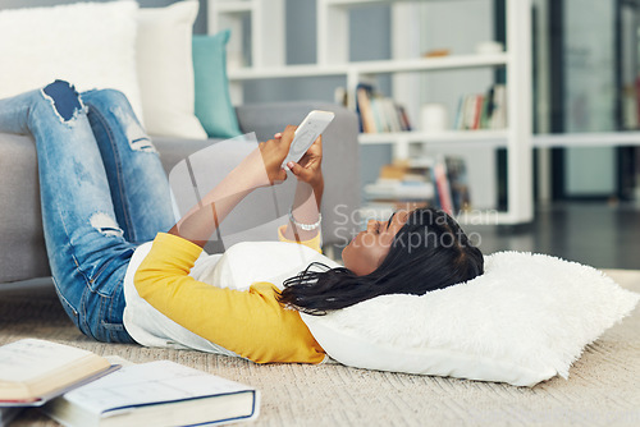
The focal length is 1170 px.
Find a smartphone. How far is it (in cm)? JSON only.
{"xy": [307, 134], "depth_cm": 249.1}
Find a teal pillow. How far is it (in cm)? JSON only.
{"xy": [214, 86], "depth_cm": 384.4}
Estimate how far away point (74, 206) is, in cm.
266.4
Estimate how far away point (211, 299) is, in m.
2.39
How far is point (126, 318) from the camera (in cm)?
257.5
